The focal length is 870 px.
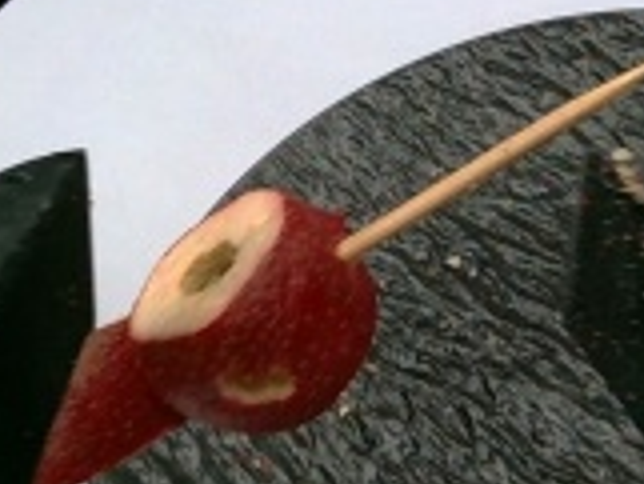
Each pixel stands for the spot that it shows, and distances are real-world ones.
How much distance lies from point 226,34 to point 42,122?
95 mm

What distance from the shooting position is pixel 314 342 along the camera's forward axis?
0.11 metres

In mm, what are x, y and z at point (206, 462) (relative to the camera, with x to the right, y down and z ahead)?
(-28, 52, 211)

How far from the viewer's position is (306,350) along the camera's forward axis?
10.9 centimetres

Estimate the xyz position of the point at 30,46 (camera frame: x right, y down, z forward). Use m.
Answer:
(-0.154, -0.103, 0.440)

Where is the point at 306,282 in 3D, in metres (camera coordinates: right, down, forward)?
(-0.002, 0.005, 0.108)

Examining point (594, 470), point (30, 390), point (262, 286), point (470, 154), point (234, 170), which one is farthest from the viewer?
point (234, 170)

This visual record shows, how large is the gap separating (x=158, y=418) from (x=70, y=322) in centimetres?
3.1

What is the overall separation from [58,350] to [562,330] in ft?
0.44

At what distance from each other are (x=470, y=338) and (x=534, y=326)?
15 millimetres

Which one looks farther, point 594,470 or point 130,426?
point 594,470

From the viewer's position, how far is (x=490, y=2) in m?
0.29

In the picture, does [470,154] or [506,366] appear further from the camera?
[470,154]

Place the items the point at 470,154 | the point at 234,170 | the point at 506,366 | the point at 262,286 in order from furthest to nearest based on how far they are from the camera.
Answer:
the point at 234,170 > the point at 470,154 > the point at 506,366 > the point at 262,286

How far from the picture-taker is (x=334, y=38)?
0.32 m

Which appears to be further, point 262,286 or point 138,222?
point 138,222

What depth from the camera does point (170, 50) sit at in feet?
1.22

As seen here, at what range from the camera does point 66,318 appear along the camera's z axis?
92 mm

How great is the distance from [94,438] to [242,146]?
19.9 centimetres

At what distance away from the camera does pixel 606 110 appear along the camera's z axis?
22.1cm

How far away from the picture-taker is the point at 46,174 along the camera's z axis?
94mm

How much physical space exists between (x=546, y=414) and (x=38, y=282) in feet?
0.43

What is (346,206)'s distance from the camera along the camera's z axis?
24.2cm
